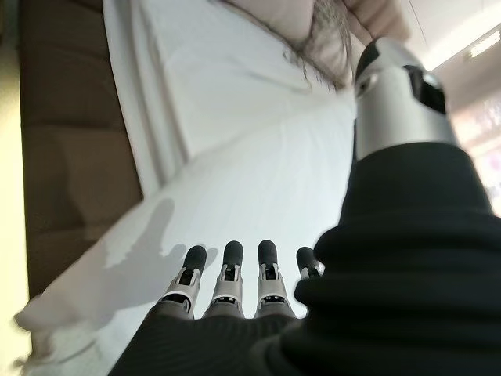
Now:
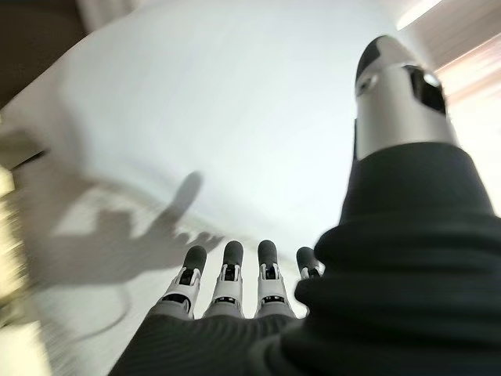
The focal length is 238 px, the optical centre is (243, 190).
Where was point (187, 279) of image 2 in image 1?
on the gripper
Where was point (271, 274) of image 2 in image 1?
on the gripper
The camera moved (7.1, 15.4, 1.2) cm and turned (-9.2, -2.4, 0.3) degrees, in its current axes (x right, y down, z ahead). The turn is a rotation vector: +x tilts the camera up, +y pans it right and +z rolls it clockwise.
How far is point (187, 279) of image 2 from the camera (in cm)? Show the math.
Same point in image 1: it moves with the camera, so can't triangulate
Depth ~ 12.4 cm
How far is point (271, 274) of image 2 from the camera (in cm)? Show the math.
Same point in image 1: it moves with the camera, so can't triangulate
Depth ~ 12.6 cm
